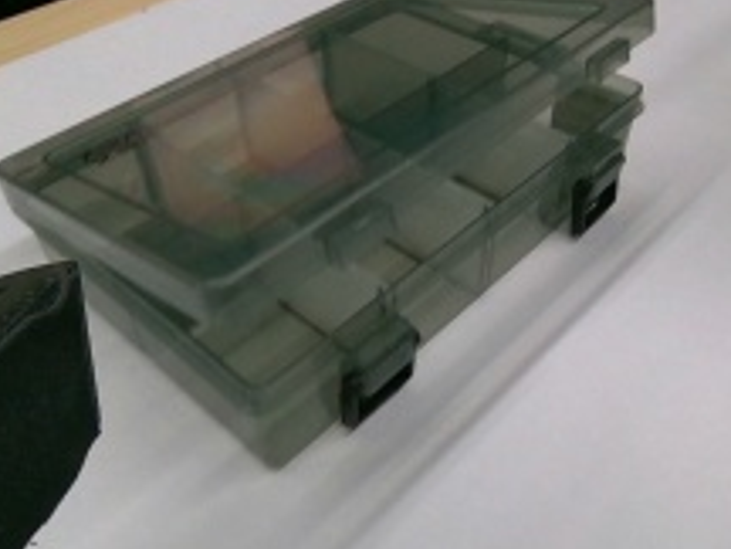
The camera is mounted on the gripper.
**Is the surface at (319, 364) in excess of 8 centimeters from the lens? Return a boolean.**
True

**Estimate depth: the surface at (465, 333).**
~24.7 centimeters.

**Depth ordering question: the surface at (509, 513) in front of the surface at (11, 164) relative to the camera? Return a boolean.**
True

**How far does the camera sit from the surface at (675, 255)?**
~27.0 centimeters.

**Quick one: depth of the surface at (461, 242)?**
~22.4 centimeters.

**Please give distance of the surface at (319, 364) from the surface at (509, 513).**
~6.7 centimeters.

